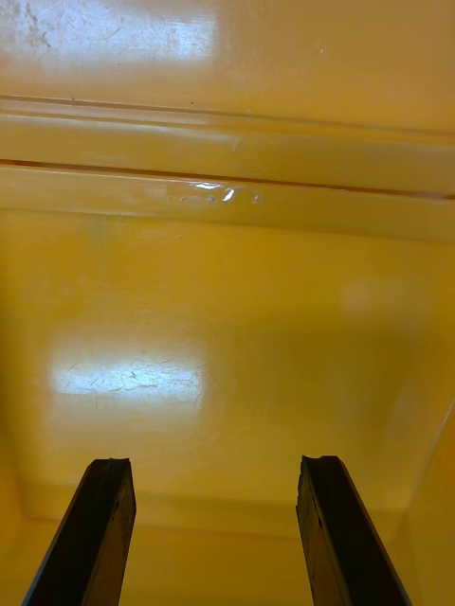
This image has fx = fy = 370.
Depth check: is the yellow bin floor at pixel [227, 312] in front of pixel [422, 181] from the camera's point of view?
No.
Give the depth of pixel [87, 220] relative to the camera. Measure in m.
Approximately 0.196 meters.
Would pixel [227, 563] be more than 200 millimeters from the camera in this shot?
Yes.
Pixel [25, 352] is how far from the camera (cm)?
Approximately 23.4 centimeters.
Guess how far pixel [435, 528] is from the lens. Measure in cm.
Approximately 25.3 centimeters.
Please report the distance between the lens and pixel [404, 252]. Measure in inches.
Approximately 7.8 inches.
